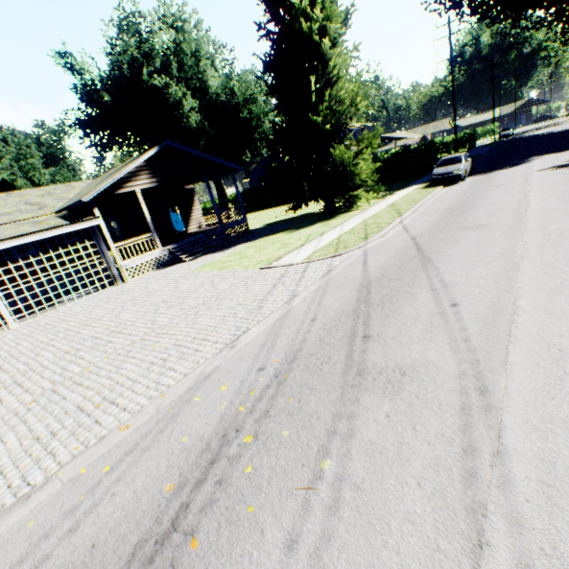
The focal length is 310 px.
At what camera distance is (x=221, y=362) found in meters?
5.84

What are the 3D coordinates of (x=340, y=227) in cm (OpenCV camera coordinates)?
(275, -278, 1528)

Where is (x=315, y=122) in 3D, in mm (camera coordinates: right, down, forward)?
(1797, -9478, 18275)

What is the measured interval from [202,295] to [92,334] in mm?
3581

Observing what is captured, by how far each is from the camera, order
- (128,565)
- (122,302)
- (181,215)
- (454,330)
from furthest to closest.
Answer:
(181,215) → (122,302) → (454,330) → (128,565)

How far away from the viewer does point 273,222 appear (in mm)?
25715

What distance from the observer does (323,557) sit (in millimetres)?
2441

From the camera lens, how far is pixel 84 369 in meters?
7.19

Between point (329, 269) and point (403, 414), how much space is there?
6.31 m

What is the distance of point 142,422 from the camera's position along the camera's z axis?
4.69 metres

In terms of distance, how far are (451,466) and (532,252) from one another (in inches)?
245

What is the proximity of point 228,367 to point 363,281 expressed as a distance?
4149mm

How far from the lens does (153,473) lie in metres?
3.70

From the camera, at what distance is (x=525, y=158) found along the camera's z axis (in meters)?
22.6

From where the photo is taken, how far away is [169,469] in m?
3.69

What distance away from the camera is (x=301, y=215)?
82.5 ft

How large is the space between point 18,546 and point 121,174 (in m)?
16.2

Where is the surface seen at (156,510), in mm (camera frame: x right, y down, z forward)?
(-1362, 2419, 3207)

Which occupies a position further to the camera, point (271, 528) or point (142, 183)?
point (142, 183)

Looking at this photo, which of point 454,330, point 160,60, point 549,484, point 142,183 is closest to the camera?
point 549,484

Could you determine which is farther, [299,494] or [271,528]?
[299,494]

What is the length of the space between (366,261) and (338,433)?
21.7ft

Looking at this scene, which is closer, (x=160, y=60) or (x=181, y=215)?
(x=181, y=215)
